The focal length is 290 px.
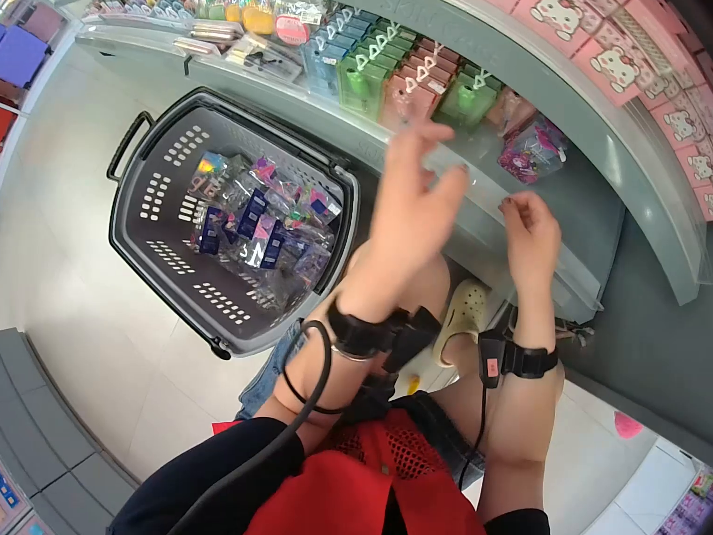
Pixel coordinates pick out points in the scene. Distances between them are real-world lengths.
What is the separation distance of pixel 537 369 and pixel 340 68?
17.13 inches

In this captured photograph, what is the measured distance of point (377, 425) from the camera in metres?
0.32

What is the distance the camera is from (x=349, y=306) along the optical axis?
0.24 metres

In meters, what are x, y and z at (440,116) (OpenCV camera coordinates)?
(0.143, -0.253, 0.422)

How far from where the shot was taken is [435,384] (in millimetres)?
836

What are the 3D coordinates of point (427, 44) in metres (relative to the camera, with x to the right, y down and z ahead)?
(0.104, -0.314, 0.306)

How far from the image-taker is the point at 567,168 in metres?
0.42

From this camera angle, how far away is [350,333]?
0.24m

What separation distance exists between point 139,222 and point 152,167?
12.6cm

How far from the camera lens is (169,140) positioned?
479 millimetres

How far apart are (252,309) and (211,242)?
202mm

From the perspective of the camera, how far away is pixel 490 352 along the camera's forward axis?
298 millimetres

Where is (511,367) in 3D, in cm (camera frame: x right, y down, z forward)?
(18.5, 11.7, 29.1)

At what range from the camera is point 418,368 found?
2.688ft

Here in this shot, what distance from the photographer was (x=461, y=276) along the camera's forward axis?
2.687 ft
